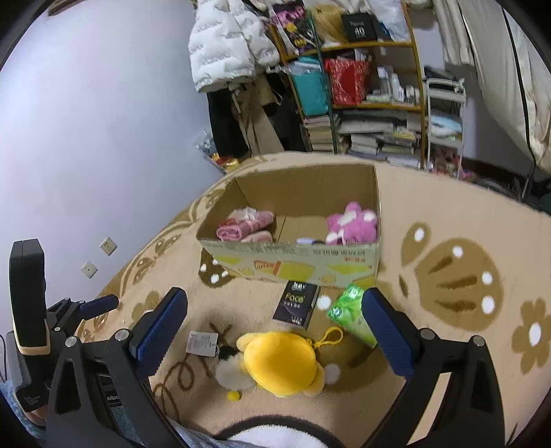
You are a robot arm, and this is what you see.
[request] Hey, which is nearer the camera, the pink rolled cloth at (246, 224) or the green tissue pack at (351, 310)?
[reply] green tissue pack
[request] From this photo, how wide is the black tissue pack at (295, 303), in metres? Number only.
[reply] 0.048
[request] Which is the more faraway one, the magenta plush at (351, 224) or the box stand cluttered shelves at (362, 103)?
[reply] box stand cluttered shelves
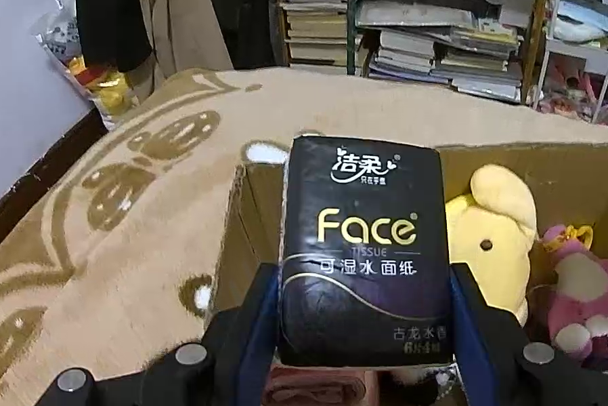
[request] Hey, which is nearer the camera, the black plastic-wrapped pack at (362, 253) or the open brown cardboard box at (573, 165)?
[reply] black plastic-wrapped pack
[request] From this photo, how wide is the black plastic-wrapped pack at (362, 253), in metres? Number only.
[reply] 0.045
